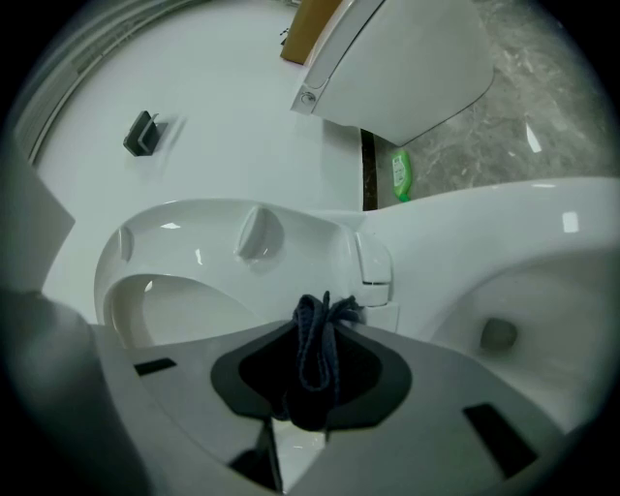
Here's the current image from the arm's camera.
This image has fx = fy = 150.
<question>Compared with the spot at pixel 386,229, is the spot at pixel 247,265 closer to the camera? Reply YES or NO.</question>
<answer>YES</answer>
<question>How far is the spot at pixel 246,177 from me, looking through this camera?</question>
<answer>46.8 cm</answer>
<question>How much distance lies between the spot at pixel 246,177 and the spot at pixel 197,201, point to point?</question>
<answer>42.7 cm</answer>
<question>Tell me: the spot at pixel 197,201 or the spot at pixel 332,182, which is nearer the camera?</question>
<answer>the spot at pixel 197,201</answer>
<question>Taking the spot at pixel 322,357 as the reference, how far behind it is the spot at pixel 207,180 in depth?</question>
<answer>32.8 cm</answer>
